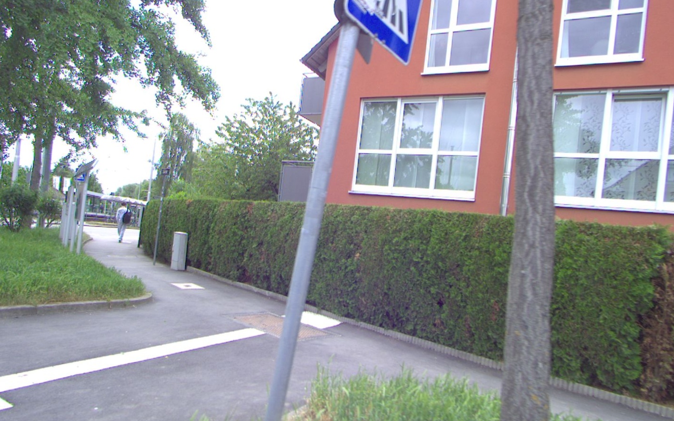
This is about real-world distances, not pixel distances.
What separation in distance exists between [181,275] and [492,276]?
788 cm

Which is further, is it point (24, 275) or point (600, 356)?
point (24, 275)

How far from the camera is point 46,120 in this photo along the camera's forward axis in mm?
11304

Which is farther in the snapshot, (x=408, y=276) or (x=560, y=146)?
(x=408, y=276)

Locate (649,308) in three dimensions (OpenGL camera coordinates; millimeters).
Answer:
(3291, -997, -5021)

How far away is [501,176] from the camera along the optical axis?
9.99 metres

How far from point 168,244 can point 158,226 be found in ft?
4.65

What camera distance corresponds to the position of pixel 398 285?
6713 millimetres

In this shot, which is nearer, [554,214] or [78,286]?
[554,214]

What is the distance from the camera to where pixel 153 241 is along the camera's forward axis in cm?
1515

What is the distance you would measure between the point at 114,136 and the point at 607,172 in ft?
58.2

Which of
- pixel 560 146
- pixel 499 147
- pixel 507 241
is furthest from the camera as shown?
pixel 499 147

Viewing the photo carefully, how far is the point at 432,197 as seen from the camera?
10547 mm

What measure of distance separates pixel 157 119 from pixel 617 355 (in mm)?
19219

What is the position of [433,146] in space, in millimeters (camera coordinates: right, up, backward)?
(2184, 1397, -10812)

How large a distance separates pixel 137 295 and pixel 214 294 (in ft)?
6.20

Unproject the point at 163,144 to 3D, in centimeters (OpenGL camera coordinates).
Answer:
(-2189, 791, -5837)

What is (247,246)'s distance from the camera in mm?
9790

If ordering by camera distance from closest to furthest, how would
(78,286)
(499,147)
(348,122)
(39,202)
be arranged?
1. (348,122)
2. (78,286)
3. (499,147)
4. (39,202)

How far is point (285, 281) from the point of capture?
867 cm

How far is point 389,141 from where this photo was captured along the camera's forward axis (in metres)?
11.5

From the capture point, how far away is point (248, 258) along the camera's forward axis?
9760 millimetres

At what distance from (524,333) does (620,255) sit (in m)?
1.39
